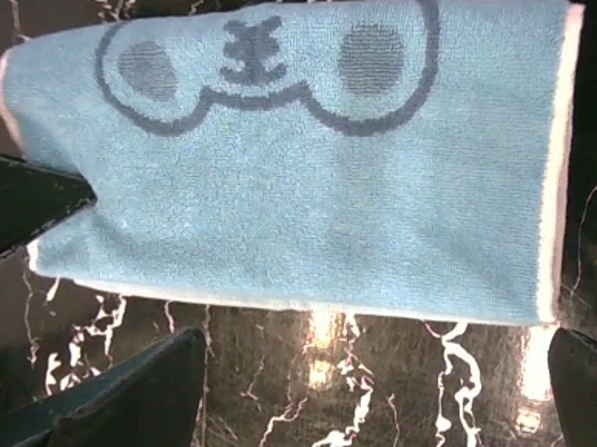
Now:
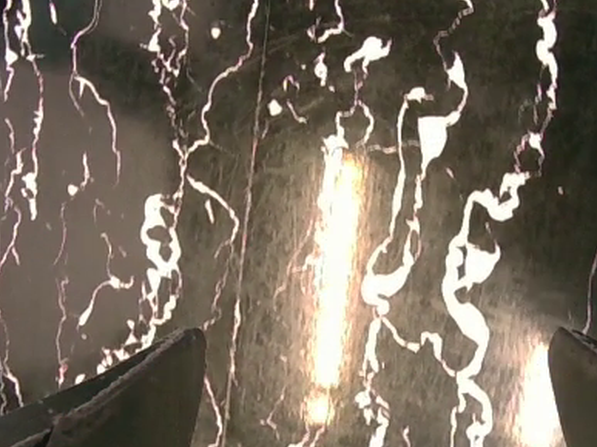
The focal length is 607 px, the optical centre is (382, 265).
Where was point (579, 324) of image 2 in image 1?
[569, 281]
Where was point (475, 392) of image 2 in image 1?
[462, 354]
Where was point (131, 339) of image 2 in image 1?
[102, 314]
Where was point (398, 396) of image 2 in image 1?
[382, 362]
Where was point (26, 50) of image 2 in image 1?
out of view
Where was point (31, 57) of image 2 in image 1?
out of view
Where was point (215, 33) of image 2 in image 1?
out of view
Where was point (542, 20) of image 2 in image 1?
out of view
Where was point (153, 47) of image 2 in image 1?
out of view
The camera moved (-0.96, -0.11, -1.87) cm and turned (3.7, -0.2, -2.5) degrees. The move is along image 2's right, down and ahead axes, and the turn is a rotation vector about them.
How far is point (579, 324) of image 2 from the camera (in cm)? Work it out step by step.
Match in image 1: (569, 281)
Lens distortion: small
Corrected for the turn = (569, 281) rotated by (-3.7, 0.2, 2.5) degrees = (570, 329)
Parallax in x = 570 − 579 = -9 px, too small to triangulate
Estimated depth ≈ 26.8 cm
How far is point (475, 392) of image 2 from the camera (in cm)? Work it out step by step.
Match in image 1: (462, 354)
Lens distortion: small
Corrected for the turn = (462, 354) rotated by (-3.7, 0.2, 2.5) degrees = (460, 398)
Parallax in x = 460 − 475 = -15 px
Pixels from centre = 460 − 382 = 78 px
Depth = (focal length × move right − pixels from centre × move ahead) ÷ parallax = (607 × (-0.96) − 78 × (-1.87)) ÷ (-15) = (-582.72 − (-145.86)) ÷ (-15) = -436.86 ÷ (-15) = 29.1 cm
